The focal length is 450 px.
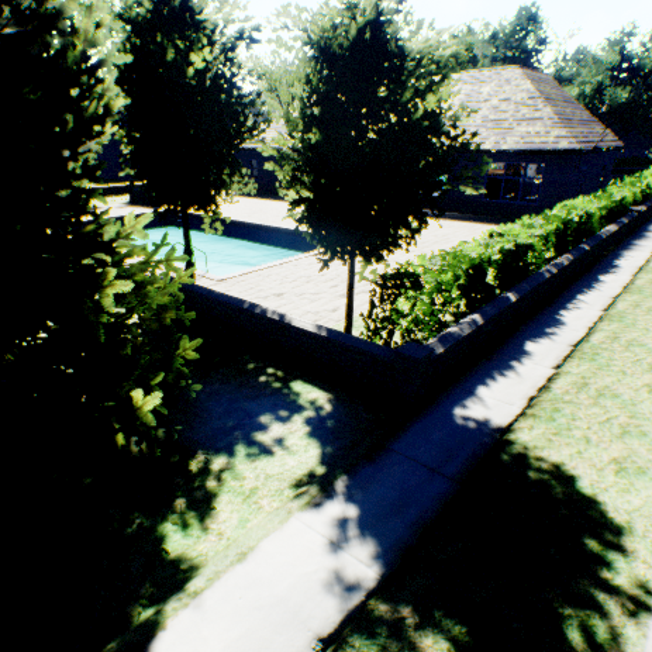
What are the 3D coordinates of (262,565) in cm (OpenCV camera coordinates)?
(-65, 242, 450)

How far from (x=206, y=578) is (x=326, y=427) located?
2962mm

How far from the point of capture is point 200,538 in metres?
4.88

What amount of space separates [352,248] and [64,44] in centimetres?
532

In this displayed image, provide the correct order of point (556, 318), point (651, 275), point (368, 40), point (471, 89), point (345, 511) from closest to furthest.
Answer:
point (345, 511), point (368, 40), point (556, 318), point (651, 275), point (471, 89)

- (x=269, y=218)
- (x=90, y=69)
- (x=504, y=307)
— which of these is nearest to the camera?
(x=90, y=69)

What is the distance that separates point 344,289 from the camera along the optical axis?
43.3ft

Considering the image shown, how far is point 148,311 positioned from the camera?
5.72 metres

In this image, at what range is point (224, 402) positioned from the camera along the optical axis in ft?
24.4

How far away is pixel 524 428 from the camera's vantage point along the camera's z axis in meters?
6.86

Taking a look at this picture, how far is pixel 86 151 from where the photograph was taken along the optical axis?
518 centimetres

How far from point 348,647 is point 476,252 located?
8168 mm

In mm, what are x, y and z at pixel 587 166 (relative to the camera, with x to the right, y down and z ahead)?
(13826, -8456, 25177)

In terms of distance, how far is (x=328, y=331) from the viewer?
822 cm

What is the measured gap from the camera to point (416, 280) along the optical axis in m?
7.98

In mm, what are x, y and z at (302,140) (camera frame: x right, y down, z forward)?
(-422, -3111, 7548)

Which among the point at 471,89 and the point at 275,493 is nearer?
the point at 275,493

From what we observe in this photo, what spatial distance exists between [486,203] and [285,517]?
79.3 ft

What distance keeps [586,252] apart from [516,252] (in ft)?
16.9

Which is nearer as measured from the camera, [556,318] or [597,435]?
[597,435]

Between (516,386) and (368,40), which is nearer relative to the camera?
(368,40)

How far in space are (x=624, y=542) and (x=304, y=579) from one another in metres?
3.39

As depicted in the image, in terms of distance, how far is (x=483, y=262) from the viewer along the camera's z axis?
32.2ft
